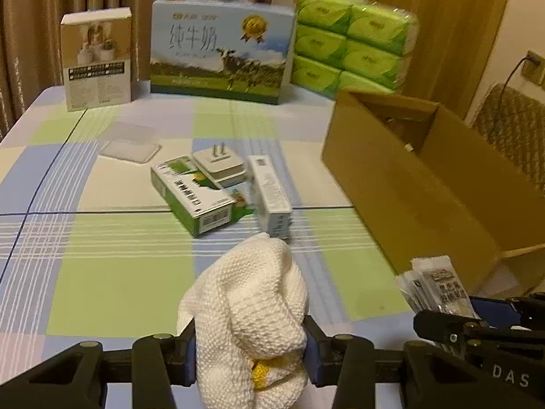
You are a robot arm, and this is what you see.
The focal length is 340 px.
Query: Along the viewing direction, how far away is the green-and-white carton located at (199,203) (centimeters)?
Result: 35.8 cm.
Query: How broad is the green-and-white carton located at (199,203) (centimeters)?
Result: 5.9 cm.
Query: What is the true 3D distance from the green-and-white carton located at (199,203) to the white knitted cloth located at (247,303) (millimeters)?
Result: 252 mm.
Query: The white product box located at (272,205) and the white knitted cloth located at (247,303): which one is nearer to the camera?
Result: The white knitted cloth.
